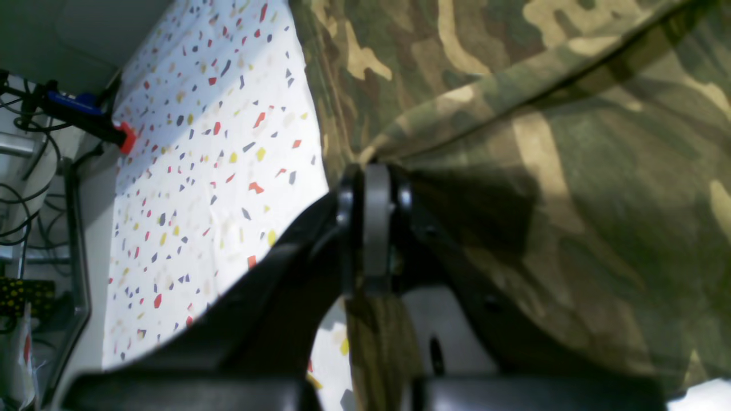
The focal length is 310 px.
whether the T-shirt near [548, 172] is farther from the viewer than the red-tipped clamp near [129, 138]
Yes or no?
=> no
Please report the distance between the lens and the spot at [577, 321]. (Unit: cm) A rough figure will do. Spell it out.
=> eleven centimetres
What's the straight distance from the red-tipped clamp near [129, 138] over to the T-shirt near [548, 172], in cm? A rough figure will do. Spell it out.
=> fifty-four centimetres
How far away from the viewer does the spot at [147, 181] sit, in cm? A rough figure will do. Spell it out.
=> thirty-eight centimetres
